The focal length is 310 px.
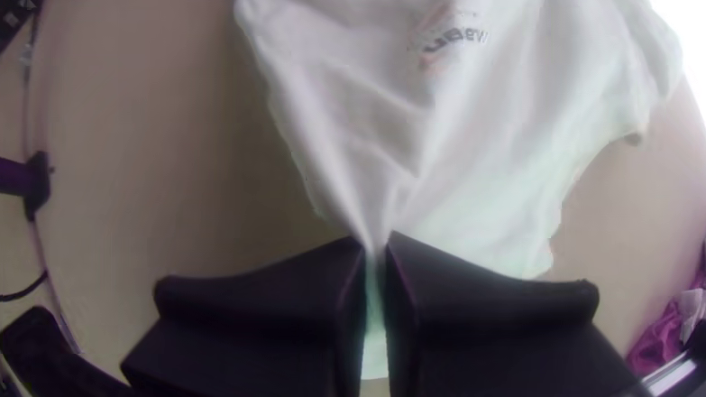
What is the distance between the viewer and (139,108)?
17.6 cm

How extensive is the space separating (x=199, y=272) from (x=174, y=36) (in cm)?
16.8

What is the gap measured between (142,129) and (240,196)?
91 millimetres

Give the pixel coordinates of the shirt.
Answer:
(486,131)

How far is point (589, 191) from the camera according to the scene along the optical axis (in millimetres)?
189

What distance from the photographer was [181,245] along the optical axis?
0.171m

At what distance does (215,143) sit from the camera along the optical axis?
0.582 ft

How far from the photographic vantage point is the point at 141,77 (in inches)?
6.97

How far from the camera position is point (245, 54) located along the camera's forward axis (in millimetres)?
182

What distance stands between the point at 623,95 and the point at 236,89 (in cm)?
29.0

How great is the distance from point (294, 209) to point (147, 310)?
0.129 meters

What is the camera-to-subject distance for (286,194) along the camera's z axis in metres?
0.178

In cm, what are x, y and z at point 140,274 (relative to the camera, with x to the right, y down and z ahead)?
(-14.3, 5.6, 16.8)

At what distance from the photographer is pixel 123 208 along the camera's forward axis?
170 millimetres

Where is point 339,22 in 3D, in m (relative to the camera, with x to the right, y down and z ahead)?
(-0.009, -0.097, 0.152)
